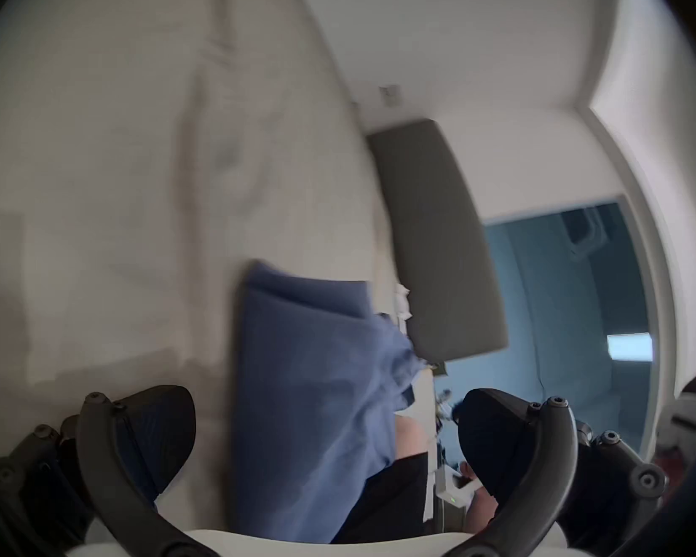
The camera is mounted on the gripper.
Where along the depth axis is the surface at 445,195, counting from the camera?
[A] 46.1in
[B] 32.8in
[A]
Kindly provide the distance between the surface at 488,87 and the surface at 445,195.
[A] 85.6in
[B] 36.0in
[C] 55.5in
[B]
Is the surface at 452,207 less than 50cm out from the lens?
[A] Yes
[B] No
[B]
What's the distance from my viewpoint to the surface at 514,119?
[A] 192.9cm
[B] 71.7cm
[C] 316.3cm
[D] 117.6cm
[D]
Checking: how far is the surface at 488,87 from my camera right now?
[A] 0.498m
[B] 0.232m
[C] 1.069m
[C]
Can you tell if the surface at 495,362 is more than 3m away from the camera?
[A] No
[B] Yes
[B]
